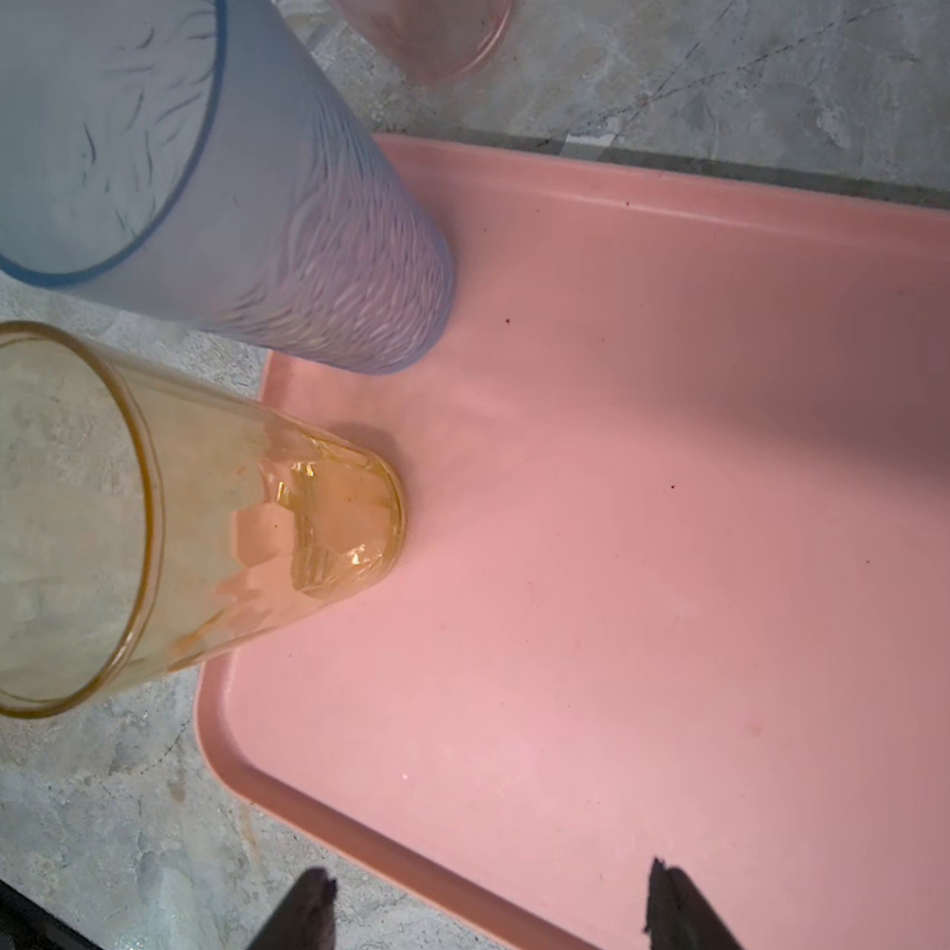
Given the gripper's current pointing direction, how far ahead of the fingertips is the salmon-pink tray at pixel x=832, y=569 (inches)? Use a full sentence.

The forward distance from the fingertips along the tool axis to the salmon-pink tray at pixel x=832, y=569 is 4.9 in.

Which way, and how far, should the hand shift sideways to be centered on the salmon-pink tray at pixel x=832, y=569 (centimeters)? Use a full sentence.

Taken left-right from the claw, the salmon-pink tray at pixel x=832, y=569 is located 11.8 cm right.

